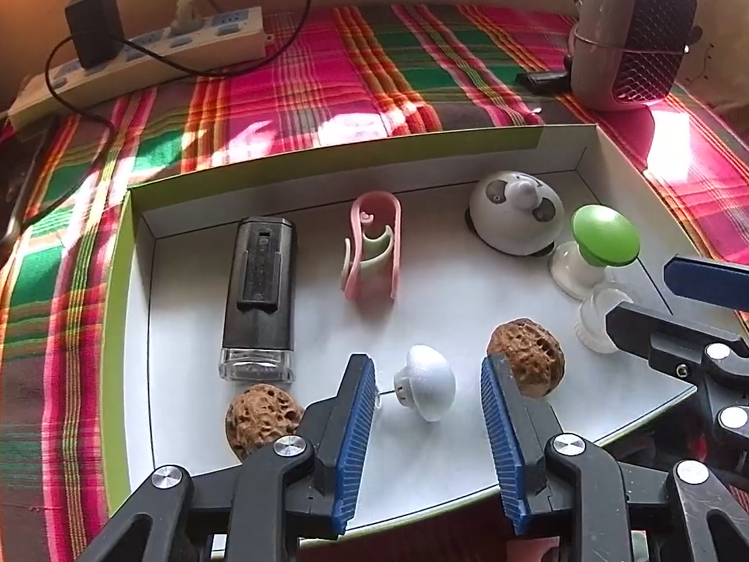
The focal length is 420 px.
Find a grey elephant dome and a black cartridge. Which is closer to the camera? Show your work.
Grey elephant dome: pixel (514, 213), depth ≈ 18.5 cm
Black cartridge: pixel (258, 298), depth ≈ 13.8 cm
Compare the depths: 13.8 < 18.5
Closer to the camera: black cartridge
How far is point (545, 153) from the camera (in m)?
0.216
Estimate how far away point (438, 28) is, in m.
0.364
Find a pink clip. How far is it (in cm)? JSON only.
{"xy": [374, 247], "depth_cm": 16.9}
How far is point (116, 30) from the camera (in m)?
0.244
